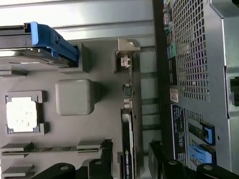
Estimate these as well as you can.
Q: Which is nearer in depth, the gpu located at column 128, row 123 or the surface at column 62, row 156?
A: The gpu located at column 128, row 123.
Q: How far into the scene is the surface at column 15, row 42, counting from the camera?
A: 0.148 metres.
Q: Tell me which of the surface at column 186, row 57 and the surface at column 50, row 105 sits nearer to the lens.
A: The surface at column 186, row 57.
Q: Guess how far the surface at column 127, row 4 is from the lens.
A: 0.294 metres.
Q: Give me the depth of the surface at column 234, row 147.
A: 0.134 metres.
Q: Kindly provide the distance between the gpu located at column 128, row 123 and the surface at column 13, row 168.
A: 0.204 metres.
